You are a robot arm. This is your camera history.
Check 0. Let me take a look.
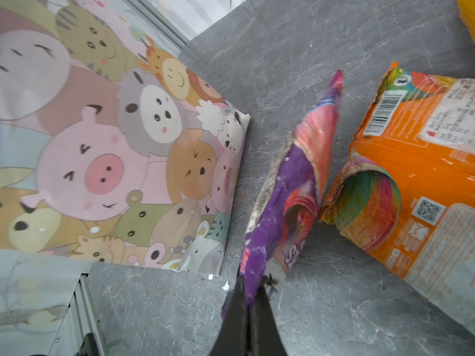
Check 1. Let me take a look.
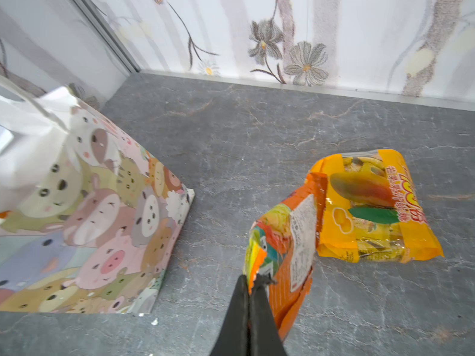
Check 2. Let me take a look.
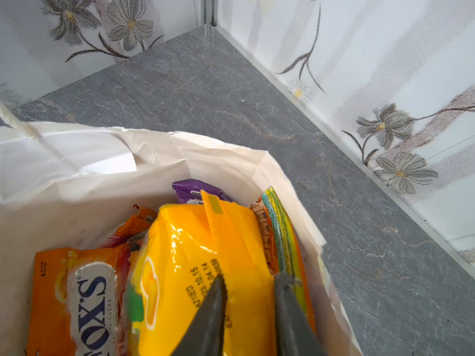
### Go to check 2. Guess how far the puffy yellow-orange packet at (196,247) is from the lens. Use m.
0.099

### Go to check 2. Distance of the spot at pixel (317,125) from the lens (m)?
0.479

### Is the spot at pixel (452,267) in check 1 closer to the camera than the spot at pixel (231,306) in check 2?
No.

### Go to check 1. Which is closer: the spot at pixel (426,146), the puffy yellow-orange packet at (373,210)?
puffy yellow-orange packet at (373,210)

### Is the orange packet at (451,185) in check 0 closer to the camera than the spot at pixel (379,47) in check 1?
Yes.

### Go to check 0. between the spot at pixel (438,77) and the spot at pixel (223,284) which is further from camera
spot at pixel (223,284)

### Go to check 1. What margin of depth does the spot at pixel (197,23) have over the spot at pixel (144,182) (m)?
0.224

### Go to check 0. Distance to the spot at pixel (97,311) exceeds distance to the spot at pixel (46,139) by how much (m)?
0.340

